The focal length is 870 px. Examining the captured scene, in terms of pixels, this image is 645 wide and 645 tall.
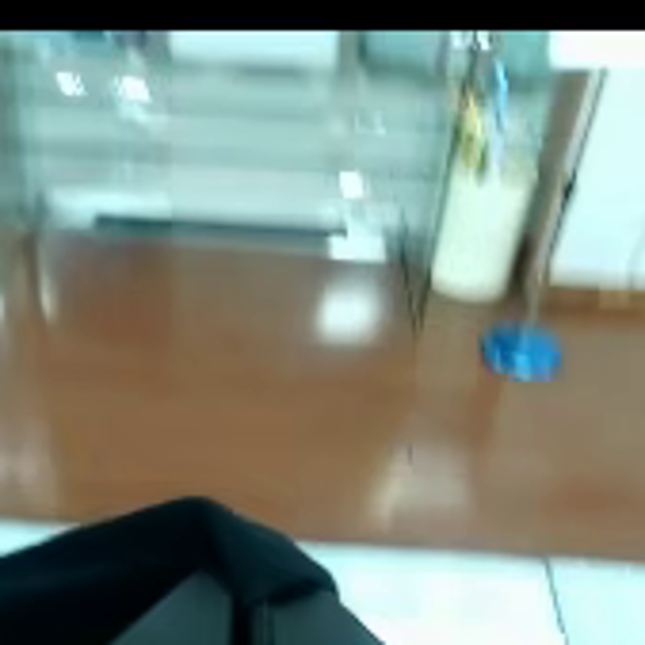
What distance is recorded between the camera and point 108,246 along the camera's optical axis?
1.346 m

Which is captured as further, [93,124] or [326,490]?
[93,124]

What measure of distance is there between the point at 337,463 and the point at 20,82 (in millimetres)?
681

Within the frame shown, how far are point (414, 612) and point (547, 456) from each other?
30.5 centimetres

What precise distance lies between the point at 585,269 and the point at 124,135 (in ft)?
2.302

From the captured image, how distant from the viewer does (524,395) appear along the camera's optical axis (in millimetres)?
1152

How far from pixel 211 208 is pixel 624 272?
61.7 cm

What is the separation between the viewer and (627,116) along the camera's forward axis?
1203 mm

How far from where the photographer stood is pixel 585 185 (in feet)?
4.152

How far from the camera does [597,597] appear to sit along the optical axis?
0.886 m

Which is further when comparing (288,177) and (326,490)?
(288,177)

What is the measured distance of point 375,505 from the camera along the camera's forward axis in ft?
3.144

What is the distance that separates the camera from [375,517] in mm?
943

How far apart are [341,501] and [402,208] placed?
53.2 centimetres

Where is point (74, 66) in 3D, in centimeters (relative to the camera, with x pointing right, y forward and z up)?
(-33.6, 119.1, 34.6)

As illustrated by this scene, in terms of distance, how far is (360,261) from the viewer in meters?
1.395

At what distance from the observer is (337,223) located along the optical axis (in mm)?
1347

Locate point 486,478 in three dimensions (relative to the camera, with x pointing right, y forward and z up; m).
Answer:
(0.188, 1.015, -0.180)

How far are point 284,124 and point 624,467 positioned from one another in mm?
638

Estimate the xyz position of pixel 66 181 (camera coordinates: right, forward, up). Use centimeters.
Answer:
(-37.9, 129.2, 21.0)

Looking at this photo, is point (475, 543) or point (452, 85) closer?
point (475, 543)
